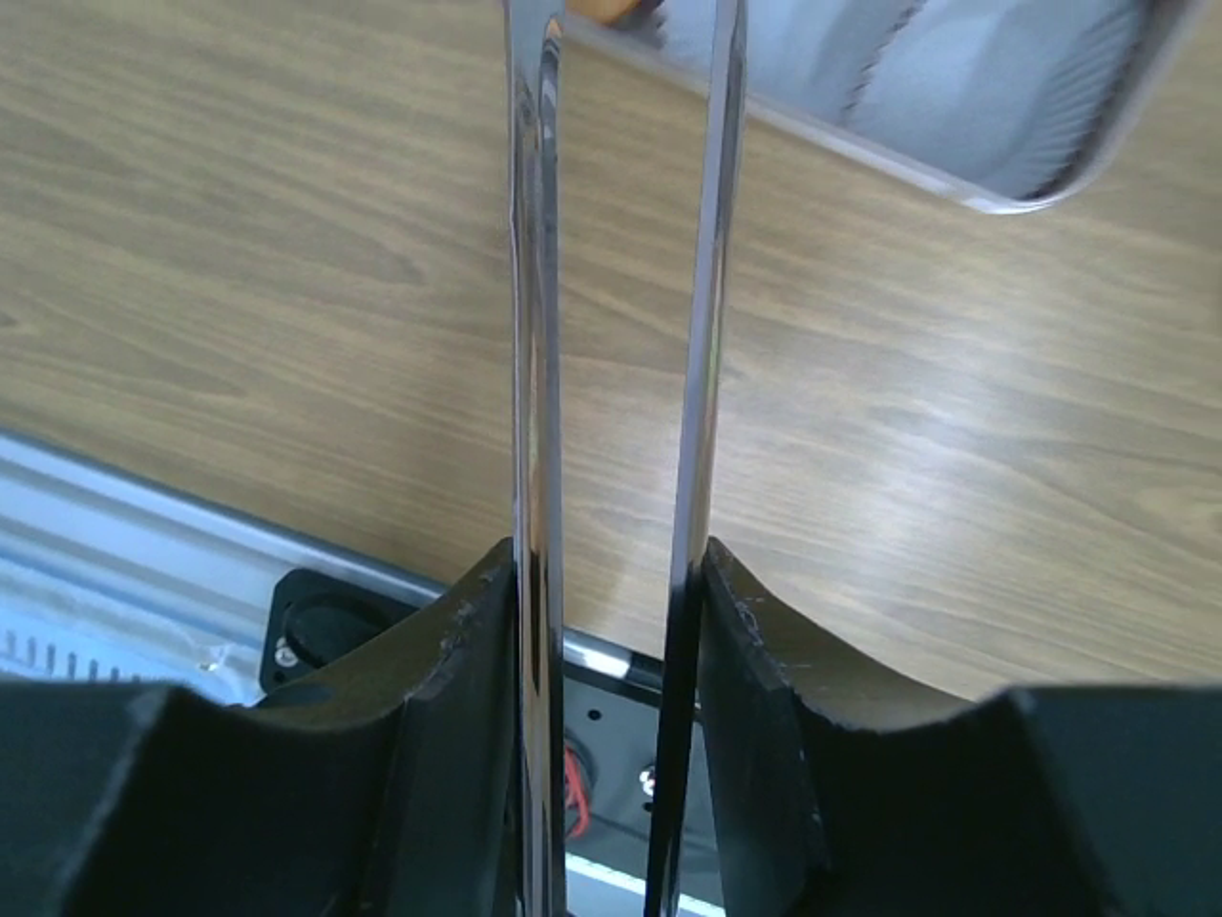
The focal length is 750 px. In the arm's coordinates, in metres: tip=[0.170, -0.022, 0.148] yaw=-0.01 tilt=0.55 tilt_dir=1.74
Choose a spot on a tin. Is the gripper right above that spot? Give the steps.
Tin: at (993, 115)
Where the gripper would land: (654, 388)
Offset right in the picture ≈ 0.106 m
Offset up in the picture ≈ 0.091 m
Picture right, in the arm's axes = (cos(yaw), sin(yaw)) = (cos(-0.01), sin(-0.01)) = (1.000, -0.010)
Picture up, in the arm's axes = (-sin(yaw), cos(yaw)) = (0.010, 1.000)
Move = offset right × picture right + offset up × picture up = 0.106 × (1.000, -0.010) + 0.091 × (0.010, 1.000) = (0.107, 0.090) m
New position = tip + move = (0.170, -0.022) + (0.107, 0.090) = (0.277, 0.068) m
Length of the move = √(0.107² + 0.090²) = 0.140 m
Lined up (within 0.02 m)? 0.140 ≥ 0.02, so no
